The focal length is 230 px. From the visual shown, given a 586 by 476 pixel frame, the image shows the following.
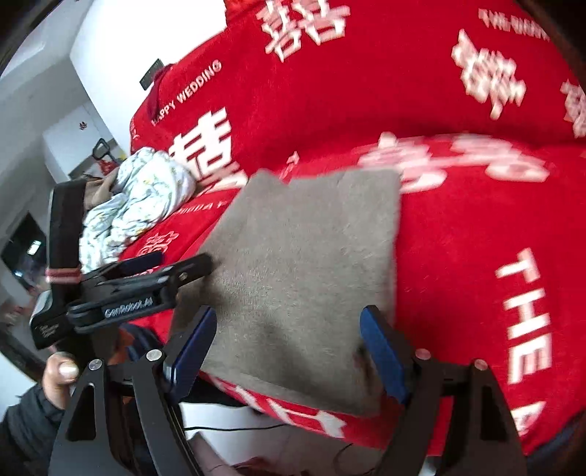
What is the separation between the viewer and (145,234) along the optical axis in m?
0.682

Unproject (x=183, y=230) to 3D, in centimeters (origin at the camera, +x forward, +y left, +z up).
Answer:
(55.5, 27.6, 5.4)

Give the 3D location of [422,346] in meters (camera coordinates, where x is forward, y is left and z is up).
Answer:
(0.117, -0.087, -0.062)

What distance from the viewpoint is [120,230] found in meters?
0.664

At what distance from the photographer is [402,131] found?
415mm

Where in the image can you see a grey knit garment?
(304,264)

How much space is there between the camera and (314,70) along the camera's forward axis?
41.1 cm

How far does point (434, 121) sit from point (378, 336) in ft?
1.633

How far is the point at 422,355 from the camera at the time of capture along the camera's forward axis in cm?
7.1

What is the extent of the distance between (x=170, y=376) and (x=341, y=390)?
0.343ft

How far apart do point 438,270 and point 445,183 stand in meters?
0.132

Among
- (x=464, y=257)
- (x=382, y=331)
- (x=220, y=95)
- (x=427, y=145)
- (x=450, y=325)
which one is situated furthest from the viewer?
(x=220, y=95)

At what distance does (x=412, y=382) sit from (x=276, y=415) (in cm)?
19.5

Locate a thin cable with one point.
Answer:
[256,427]

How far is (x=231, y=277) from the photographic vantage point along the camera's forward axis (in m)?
0.213

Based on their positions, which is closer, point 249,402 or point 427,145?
point 249,402

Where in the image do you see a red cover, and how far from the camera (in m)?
(458, 256), 0.142 m

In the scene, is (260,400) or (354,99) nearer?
(260,400)

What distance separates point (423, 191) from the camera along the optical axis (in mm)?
217

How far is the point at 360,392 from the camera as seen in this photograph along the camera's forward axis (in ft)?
0.372
